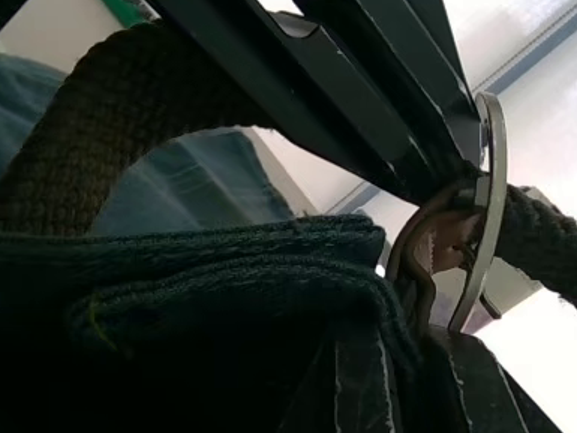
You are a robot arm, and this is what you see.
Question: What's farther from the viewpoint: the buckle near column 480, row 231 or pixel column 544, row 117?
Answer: Pixel column 544, row 117.

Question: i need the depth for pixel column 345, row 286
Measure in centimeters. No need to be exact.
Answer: 8 cm.

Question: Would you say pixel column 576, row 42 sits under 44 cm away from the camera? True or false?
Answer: False.

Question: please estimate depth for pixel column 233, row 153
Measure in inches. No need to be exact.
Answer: 20 in.

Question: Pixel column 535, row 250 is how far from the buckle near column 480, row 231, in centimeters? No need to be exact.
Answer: 1 cm.

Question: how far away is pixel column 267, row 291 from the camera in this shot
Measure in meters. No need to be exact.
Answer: 0.08 m.

